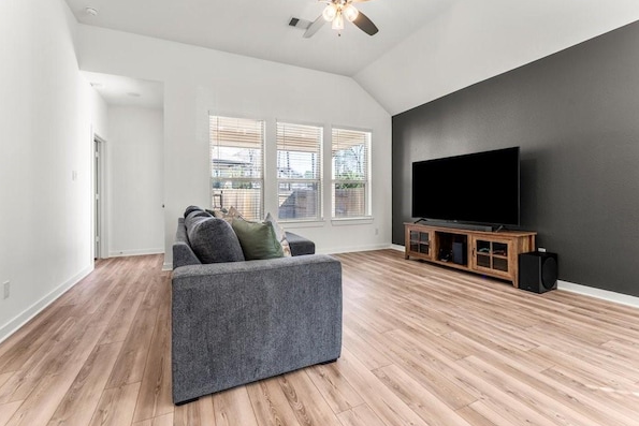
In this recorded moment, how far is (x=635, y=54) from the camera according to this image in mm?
2885

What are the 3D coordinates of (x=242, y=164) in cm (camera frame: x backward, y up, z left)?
(-488, 78, 126)

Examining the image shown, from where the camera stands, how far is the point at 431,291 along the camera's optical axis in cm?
339

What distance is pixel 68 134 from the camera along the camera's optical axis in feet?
11.1

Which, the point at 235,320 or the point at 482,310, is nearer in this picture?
the point at 235,320

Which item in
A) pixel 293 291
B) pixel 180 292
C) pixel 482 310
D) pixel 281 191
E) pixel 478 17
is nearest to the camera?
pixel 180 292

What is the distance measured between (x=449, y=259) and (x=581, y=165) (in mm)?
1886

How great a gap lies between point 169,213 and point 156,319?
2.13 metres

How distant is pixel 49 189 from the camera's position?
9.66 feet

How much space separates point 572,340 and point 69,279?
4846 mm

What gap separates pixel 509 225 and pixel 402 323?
2211 millimetres

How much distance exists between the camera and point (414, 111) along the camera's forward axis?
217 inches

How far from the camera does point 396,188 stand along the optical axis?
5.97m

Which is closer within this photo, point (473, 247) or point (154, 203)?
point (473, 247)

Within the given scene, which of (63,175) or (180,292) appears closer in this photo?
(180,292)

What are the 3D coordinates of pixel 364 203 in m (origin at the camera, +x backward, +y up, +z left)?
(-5.92, 0.19, -0.87)

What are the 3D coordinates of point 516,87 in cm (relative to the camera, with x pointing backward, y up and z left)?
(-389, 160, -250)

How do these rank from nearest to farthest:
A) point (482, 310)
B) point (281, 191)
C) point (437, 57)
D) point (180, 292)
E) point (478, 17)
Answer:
1. point (180, 292)
2. point (482, 310)
3. point (478, 17)
4. point (437, 57)
5. point (281, 191)

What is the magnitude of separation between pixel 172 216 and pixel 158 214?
5.00 feet

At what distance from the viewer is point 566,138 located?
341cm

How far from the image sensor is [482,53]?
388 cm

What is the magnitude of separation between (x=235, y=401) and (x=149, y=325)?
1346 millimetres

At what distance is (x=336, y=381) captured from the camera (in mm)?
1711
